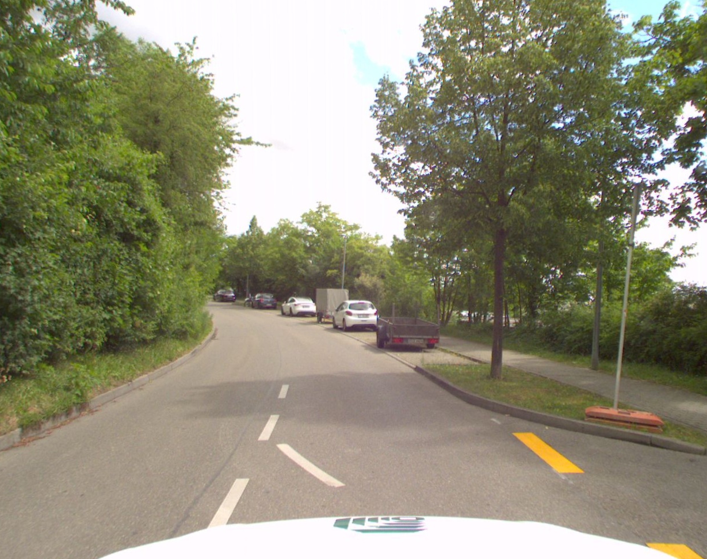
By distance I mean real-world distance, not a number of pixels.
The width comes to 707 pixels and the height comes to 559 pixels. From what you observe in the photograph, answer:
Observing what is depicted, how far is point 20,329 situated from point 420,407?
556cm

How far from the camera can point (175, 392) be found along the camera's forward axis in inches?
390

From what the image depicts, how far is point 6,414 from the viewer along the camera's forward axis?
21.9ft

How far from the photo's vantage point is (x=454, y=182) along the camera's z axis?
10372mm

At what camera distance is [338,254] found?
47.0 m

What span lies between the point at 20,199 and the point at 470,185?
6740 millimetres

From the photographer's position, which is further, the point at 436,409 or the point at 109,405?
the point at 109,405

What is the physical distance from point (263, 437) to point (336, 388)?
3.54 metres

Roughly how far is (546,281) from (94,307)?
15.9m

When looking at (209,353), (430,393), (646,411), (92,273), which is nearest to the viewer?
(646,411)

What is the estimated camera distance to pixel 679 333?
1099 cm

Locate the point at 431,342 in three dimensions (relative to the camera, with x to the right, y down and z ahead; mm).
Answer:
(2421, 1930, 16971)

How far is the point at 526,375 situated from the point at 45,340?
8.50 m

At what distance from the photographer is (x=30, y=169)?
7665mm

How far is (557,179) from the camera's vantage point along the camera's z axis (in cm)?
889

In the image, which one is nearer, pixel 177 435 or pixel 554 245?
pixel 177 435

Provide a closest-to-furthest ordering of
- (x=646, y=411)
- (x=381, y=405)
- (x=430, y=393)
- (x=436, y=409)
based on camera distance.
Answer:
(x=646, y=411)
(x=436, y=409)
(x=381, y=405)
(x=430, y=393)

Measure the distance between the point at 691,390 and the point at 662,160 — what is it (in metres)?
3.98

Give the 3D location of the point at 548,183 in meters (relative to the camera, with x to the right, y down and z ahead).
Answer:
(3.57, -1.71, 10.13)

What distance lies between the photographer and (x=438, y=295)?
98.3 feet

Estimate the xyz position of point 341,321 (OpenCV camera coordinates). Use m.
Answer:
(-0.55, 2.06, 27.31)

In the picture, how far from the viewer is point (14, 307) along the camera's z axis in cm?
687
